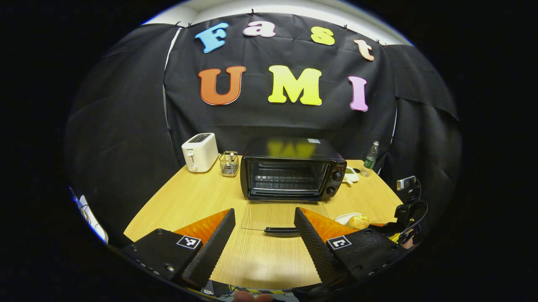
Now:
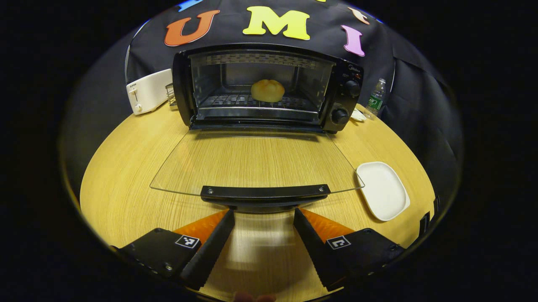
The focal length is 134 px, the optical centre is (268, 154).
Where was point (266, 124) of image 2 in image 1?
[289, 197]
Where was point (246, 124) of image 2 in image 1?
[279, 197]
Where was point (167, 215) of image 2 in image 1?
[242, 241]
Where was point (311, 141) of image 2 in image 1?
[313, 205]
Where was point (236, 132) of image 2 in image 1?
[272, 200]
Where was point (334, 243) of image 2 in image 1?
on the gripper
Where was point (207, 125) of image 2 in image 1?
[257, 196]
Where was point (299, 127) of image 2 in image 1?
[307, 198]
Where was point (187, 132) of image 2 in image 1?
[243, 198]
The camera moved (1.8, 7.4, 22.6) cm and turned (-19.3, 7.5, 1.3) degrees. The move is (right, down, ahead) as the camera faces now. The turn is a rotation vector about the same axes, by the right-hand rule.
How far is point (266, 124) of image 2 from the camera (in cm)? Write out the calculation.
Same point in image 1: (289, 197)
Lens distortion: too large to triangulate
Estimated depth ≈ 23.4 cm
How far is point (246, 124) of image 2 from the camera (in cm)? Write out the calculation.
Same point in image 1: (279, 197)
Lens distortion: too large to triangulate
Estimated depth ≈ 22.9 cm
